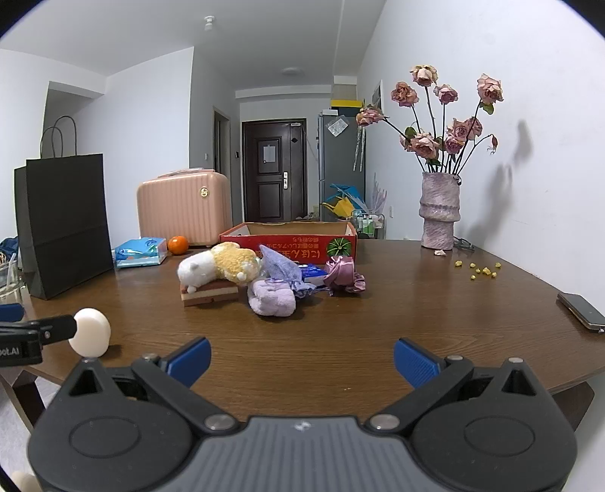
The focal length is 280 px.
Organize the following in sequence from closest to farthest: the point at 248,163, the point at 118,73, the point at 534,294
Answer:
the point at 534,294, the point at 118,73, the point at 248,163

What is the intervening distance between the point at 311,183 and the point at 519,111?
181.01 inches

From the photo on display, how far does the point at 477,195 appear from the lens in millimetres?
848

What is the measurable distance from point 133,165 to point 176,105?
87.9cm

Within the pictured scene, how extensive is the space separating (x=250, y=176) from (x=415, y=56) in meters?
4.11

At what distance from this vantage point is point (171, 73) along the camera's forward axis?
7.830 ft

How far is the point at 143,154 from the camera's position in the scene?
8.848 feet

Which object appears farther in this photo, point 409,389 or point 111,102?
point 111,102

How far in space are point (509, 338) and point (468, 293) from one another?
167 millimetres

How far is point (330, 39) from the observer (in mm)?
2360

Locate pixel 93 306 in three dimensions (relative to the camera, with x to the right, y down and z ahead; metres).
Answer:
(-0.402, 0.063, 0.428)

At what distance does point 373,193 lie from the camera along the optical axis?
2.74 meters

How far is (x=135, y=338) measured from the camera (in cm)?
33.6

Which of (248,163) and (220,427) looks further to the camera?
(248,163)

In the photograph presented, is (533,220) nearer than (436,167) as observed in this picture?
Yes

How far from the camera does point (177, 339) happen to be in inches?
13.47

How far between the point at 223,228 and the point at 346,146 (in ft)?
8.93

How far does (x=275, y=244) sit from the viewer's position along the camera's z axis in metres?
0.65

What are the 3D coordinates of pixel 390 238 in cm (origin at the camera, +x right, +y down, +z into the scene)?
(69.4, -28.2, 218.1)

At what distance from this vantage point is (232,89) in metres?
3.91

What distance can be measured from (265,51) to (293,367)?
3.79 metres

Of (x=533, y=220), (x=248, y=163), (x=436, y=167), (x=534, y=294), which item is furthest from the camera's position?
(x=248, y=163)

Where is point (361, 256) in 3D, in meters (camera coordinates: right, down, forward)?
(0.152, -0.046, 0.727)
